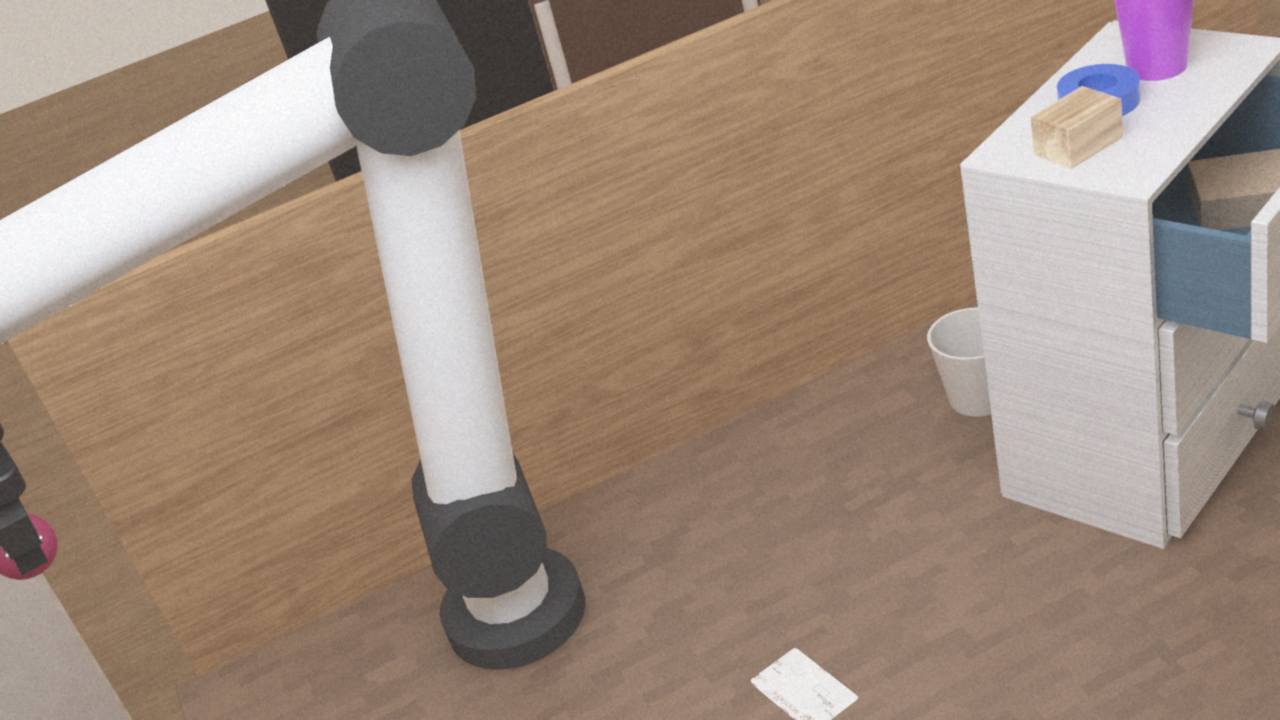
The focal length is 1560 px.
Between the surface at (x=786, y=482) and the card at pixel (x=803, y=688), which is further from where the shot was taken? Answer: surface at (x=786, y=482)
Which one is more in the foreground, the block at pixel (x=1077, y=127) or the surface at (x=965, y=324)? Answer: block at pixel (x=1077, y=127)
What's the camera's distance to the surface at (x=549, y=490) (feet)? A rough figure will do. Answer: 6
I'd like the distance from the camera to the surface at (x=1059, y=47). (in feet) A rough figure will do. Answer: 7
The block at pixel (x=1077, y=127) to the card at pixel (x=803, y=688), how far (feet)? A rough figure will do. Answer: 2
